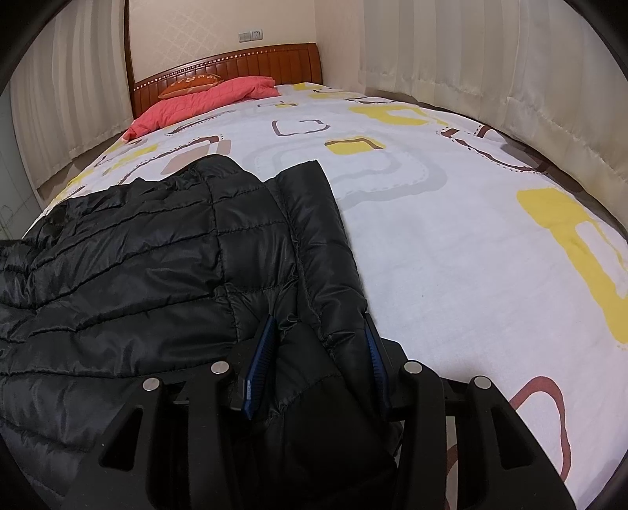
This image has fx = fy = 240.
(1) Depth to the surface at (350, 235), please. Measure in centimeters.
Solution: 17.9 centimetres
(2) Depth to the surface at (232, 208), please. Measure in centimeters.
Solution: 14.5 centimetres
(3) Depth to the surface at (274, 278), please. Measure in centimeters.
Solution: 13.0 centimetres
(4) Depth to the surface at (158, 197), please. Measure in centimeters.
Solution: 16.5 centimetres
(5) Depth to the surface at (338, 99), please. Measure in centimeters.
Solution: 72.8 centimetres
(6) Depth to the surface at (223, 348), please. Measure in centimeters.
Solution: 10.7 centimetres
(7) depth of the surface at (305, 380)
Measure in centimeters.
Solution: 8.9 centimetres
